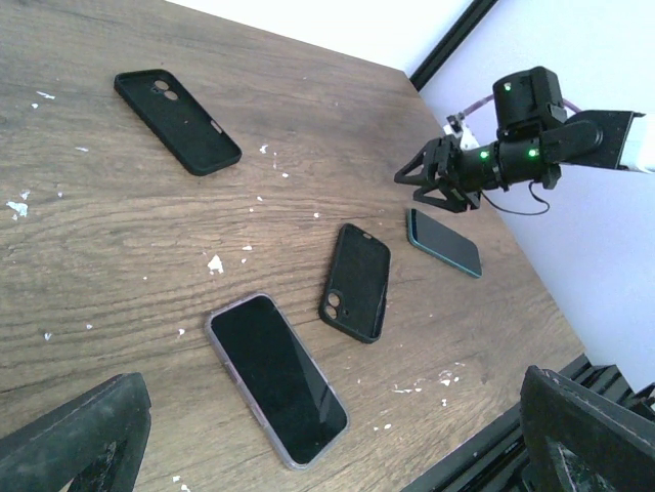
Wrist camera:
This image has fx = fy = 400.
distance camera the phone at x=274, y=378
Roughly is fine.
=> 35 cm, roughly.
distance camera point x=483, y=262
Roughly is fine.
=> 67 cm, roughly.
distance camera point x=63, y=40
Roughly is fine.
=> 44 cm, roughly.
